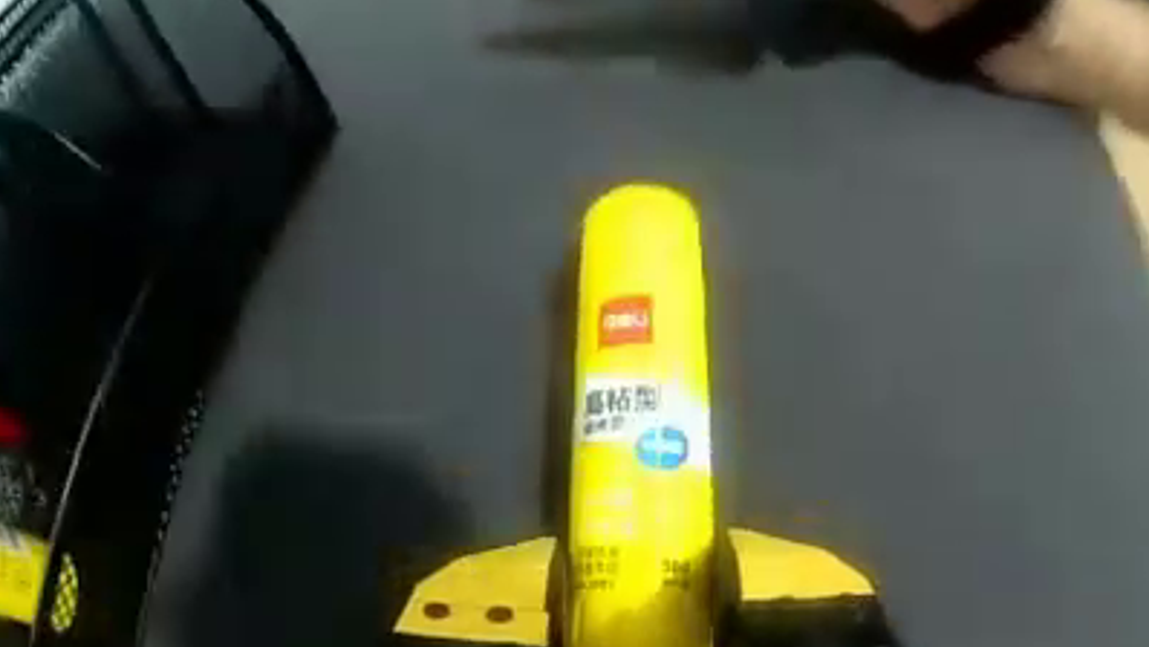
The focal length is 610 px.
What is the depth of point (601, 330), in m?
0.129
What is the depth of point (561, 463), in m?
0.141
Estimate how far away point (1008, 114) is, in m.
0.203
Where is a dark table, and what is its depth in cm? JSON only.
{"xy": [928, 324], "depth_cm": 15.5}
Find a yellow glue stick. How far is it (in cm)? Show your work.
Location: (639, 414)
Edge pixels: (574, 436), (712, 439)
Size in pixels = sqrt((712 - 574)^2 + (439 - 436)^2) = 138 px
Real size: about 2.8 cm
Depth = focal length * real size / size in pixels = 610 * 2.8 / 138 = 12.4 cm
